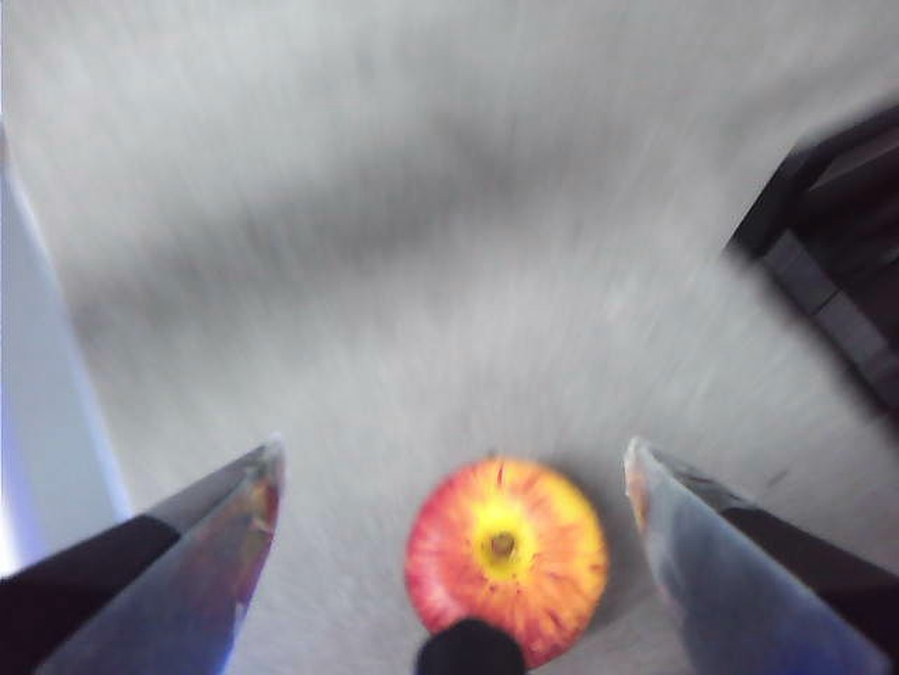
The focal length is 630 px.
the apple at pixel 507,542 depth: 20.4 cm
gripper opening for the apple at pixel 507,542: 6.5 cm
